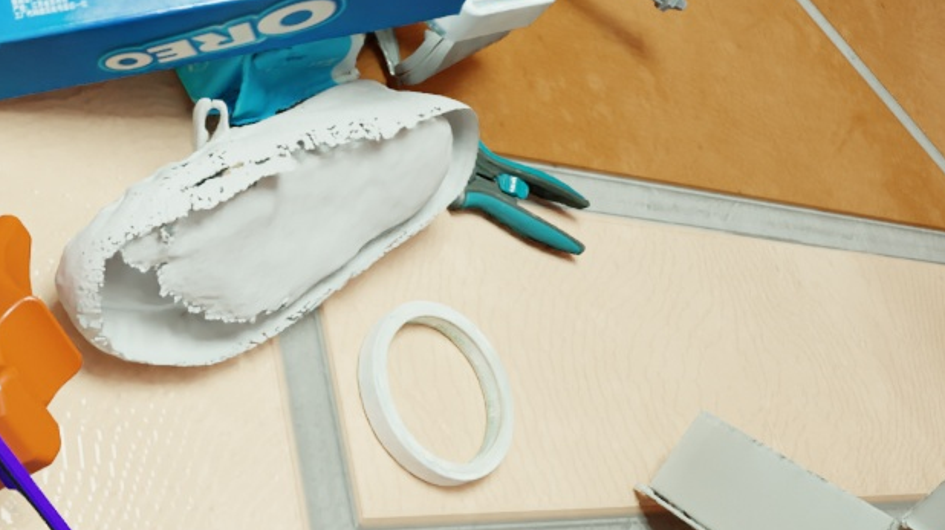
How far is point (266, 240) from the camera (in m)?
0.61
